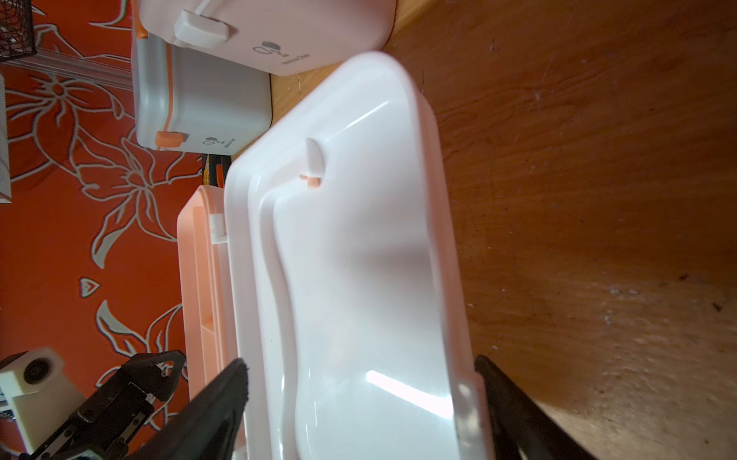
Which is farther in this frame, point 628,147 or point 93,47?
point 93,47

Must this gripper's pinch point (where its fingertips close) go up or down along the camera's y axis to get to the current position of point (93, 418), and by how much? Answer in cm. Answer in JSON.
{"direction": "down", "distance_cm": 13.6}

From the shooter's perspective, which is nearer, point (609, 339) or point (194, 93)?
point (609, 339)

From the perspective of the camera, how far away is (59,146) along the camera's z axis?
0.596 meters

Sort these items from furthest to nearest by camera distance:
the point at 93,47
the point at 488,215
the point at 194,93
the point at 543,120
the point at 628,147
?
1. the point at 93,47
2. the point at 194,93
3. the point at 488,215
4. the point at 543,120
5. the point at 628,147

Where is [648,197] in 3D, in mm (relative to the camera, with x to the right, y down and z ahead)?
(128, -11, 115)

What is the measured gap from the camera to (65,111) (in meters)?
0.606

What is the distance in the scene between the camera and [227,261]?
16.4cm

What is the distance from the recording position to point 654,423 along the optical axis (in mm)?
116

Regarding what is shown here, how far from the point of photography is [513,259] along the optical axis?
0.156 m

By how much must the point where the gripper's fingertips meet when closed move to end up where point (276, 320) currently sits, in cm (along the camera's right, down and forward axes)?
(-5.3, 0.4, 6.4)

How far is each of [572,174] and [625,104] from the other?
0.110 ft

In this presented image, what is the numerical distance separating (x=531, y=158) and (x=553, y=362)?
0.107 m

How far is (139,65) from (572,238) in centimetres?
44.1

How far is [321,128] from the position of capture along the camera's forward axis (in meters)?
0.130

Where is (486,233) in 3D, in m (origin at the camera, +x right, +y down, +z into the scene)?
(0.082, 0.005, 0.167)

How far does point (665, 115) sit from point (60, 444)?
489 mm

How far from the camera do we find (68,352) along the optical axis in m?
0.587

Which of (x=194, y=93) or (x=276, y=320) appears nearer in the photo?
(x=276, y=320)

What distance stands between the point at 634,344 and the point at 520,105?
4.92 inches

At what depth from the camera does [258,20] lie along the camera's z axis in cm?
19.6

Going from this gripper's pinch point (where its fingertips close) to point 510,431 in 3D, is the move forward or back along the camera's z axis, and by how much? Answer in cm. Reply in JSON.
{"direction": "back", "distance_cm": 2.2}

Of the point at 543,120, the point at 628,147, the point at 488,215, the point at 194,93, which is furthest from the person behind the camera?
the point at 194,93

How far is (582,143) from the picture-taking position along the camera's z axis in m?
0.130

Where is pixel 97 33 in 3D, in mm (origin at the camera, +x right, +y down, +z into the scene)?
(-554, -375, 542)

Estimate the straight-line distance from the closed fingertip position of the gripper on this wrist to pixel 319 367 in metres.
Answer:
0.067

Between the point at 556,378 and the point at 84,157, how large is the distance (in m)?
0.940
